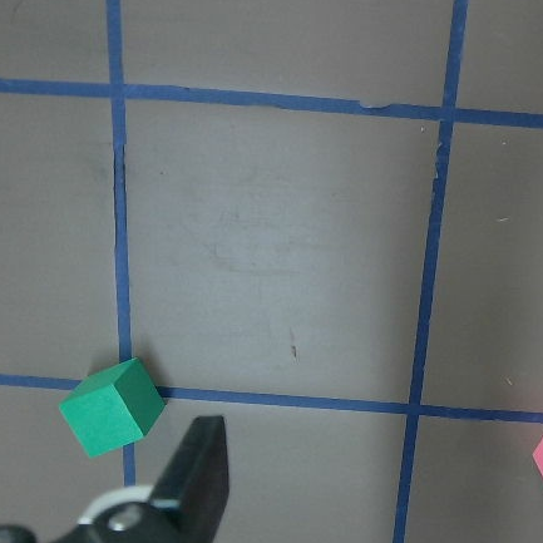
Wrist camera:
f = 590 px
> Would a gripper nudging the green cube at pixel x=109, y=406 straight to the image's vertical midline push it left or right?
Right
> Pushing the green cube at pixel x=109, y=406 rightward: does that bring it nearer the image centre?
Yes
